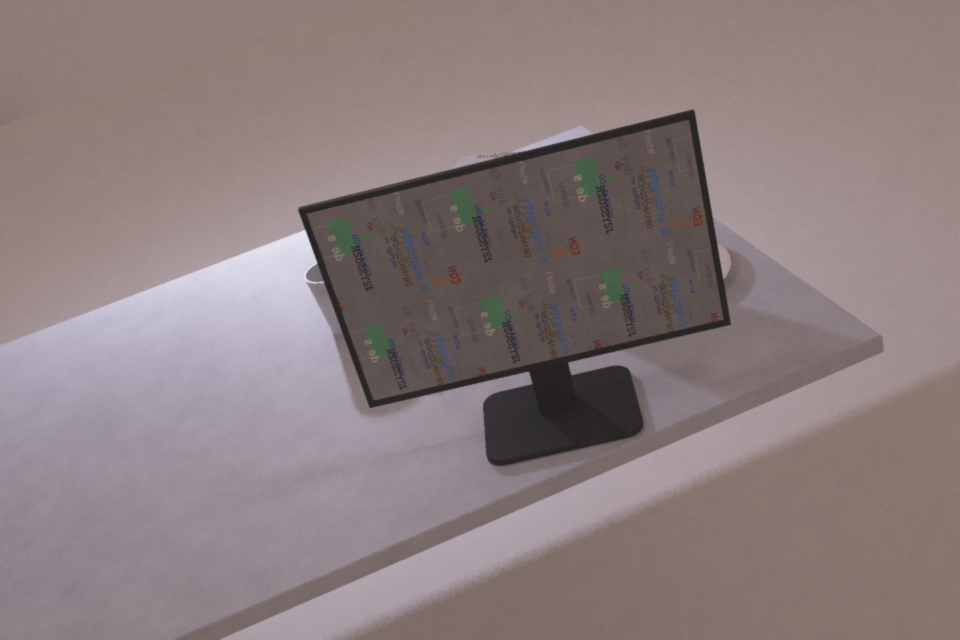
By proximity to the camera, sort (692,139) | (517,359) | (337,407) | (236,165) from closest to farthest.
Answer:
1. (692,139)
2. (517,359)
3. (337,407)
4. (236,165)

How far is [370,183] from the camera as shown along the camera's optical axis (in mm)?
4257

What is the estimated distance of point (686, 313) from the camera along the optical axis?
1640mm

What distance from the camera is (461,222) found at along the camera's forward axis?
156.0cm

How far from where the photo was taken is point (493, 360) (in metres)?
1.667

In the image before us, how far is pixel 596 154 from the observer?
1.519 meters

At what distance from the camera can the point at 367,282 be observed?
5.245ft

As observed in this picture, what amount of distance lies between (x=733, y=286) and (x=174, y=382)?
951 mm

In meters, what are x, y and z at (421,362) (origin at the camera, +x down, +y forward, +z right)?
(0.058, 1.664, -0.080)

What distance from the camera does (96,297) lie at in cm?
401.2

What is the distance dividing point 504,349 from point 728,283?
1.476 feet

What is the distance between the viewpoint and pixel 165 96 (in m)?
5.783

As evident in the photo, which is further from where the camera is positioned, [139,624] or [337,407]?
[337,407]

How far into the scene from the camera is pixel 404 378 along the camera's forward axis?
1676 mm

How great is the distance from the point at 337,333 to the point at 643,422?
0.642 metres

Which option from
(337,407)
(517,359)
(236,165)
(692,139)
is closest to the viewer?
(692,139)

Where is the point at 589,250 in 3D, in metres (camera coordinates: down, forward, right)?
(-0.091, 1.587, 0.143)

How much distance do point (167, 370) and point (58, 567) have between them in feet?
1.612

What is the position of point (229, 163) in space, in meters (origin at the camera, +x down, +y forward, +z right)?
(-0.614, 4.783, -0.984)

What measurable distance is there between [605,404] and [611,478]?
897mm

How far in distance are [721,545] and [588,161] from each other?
3.493 ft
